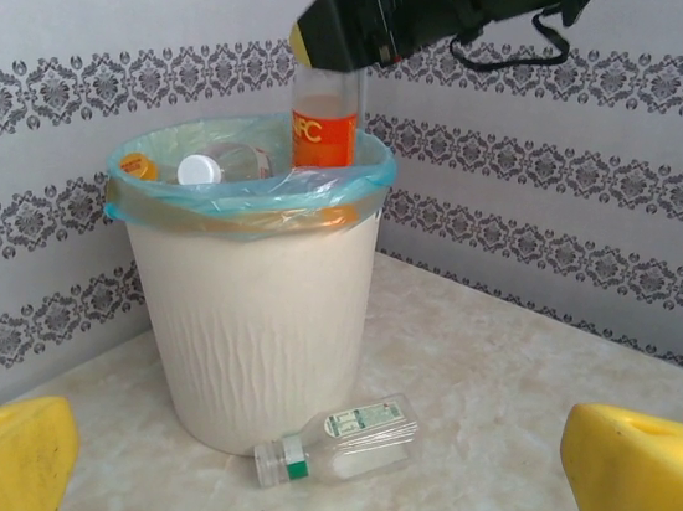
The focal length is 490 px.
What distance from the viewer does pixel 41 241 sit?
547 millimetres

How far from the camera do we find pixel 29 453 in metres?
0.078

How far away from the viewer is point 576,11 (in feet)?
0.988

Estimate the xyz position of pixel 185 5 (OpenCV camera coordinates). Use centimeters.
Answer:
(-19.8, -31.8, 60.2)

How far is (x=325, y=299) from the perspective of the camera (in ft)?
1.408

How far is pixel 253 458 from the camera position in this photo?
1.678ft

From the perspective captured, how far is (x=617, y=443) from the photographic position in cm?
8.1

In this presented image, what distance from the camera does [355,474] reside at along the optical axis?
19.54 inches

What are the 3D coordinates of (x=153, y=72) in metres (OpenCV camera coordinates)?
(-0.236, -0.230, 0.595)

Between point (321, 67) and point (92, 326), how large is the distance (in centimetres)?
47.8

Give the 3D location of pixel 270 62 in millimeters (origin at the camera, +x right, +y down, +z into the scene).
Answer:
(-110, -298, 743)

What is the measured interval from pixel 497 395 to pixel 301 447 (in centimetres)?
26.1

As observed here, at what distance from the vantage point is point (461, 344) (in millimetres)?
693

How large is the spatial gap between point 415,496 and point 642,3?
2.084ft

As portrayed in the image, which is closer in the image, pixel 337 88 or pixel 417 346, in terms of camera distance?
pixel 337 88

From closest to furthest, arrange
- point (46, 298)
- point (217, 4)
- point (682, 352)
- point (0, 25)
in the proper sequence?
point (0, 25)
point (46, 298)
point (217, 4)
point (682, 352)

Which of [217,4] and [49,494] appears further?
[217,4]

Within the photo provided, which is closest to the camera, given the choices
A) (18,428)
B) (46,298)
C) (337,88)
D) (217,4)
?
(18,428)

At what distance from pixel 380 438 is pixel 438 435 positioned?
104mm

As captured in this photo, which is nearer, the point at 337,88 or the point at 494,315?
the point at 337,88

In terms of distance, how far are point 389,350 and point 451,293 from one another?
19.0 cm

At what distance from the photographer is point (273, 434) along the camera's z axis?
505mm

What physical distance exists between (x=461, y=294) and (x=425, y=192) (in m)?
0.204
